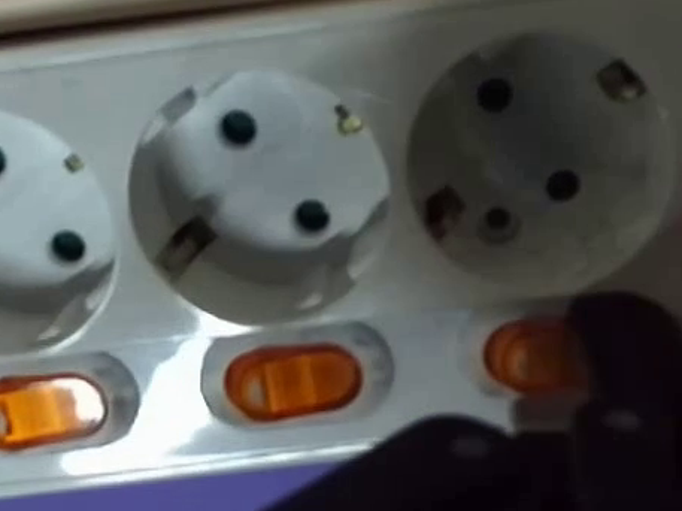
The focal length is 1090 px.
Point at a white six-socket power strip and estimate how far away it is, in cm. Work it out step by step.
Pixel: (20, 268)
Edge pixels: (231, 18), (274, 461)
Size in pixels = √((274 - 231)² + (461 - 18)²) = 445 px
True size ≈ 7.4 cm
Distance = focal length × true size / size in pixels = 1090 × 7.4 / 445 = 18.1 cm
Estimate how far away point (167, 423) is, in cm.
18.6
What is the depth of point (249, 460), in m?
0.187
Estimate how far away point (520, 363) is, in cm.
17.4
